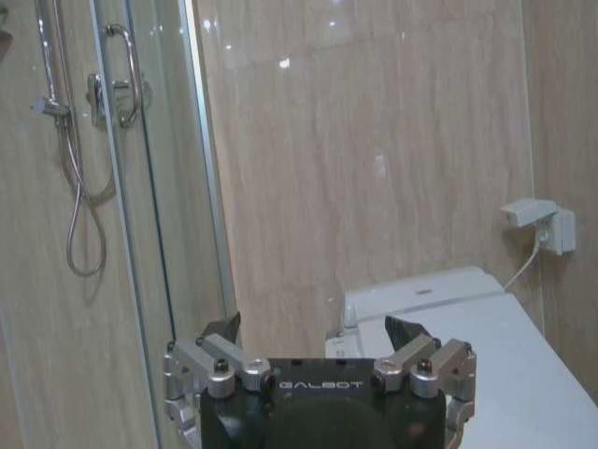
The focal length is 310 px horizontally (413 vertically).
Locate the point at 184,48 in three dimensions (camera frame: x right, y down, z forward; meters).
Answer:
(-0.392, -0.461, 1.034)

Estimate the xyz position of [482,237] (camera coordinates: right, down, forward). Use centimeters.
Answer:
(64.7, 2.5, 105.2)

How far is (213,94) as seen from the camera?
3.530ft

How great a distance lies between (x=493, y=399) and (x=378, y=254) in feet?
1.794

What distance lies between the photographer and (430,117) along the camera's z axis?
103.5 centimetres

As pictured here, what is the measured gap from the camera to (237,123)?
3.529ft

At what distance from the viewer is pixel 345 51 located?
1.033m

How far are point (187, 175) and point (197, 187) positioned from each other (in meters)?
0.051

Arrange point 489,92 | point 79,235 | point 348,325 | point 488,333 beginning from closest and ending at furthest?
point 488,333 → point 348,325 → point 489,92 → point 79,235

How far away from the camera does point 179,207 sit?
0.920 metres

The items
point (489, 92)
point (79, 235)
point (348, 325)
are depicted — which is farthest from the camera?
point (79, 235)

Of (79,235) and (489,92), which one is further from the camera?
(79,235)

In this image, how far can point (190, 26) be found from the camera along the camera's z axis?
1.038m

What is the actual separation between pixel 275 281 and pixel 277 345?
17.7cm

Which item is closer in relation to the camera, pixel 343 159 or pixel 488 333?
pixel 488 333

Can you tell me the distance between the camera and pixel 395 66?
1.027 metres

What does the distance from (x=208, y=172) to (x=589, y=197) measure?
1.155 meters

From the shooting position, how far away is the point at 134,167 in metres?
0.715

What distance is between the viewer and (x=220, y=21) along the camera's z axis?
1058 millimetres

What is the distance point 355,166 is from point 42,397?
4.415 feet

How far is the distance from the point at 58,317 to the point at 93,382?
228 millimetres

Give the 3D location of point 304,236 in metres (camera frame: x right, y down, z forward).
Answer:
(0.018, 0.022, 1.084)

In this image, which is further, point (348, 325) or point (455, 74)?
point (455, 74)
